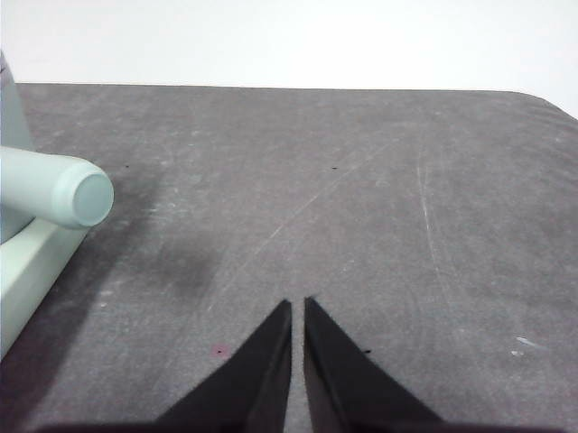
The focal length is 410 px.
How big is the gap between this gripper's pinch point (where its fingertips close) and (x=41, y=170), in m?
0.137

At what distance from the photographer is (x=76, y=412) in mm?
213

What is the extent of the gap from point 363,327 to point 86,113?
489 mm

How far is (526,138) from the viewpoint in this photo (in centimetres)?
53.8

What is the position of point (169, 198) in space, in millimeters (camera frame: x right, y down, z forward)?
(-121, -16, 389)

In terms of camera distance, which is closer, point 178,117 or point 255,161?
point 255,161

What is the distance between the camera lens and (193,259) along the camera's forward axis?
317mm

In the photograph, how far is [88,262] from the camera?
30.9cm

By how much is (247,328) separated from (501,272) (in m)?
0.200

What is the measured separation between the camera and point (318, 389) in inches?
3.71

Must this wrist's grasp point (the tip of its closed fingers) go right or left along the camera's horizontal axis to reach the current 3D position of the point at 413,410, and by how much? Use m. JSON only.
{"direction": "right", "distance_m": 0.019}

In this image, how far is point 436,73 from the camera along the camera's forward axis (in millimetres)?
677

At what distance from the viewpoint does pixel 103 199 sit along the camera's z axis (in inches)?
7.61

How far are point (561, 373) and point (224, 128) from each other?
43.6 centimetres

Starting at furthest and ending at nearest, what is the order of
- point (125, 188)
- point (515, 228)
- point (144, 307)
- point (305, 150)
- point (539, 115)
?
point (539, 115) > point (305, 150) > point (125, 188) > point (515, 228) > point (144, 307)

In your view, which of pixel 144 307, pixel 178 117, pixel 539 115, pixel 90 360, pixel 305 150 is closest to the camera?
pixel 90 360

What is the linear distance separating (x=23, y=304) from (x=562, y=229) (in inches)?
16.36

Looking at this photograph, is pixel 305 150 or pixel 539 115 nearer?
pixel 305 150

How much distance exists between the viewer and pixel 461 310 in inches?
11.11

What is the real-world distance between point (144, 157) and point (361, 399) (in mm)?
436

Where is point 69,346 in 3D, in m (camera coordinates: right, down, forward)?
(-0.136, 0.080, 0.247)

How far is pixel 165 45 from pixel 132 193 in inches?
14.13

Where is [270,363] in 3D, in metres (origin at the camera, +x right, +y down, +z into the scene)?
(-0.005, 0.031, 0.084)

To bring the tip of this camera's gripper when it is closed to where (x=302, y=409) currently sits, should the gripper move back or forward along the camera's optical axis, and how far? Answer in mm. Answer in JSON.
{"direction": "forward", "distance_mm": 97}

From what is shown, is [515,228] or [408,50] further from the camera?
[408,50]

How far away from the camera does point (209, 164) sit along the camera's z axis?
44.8 cm

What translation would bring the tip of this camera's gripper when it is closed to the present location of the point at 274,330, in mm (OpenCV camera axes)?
(-6, -1, -24)
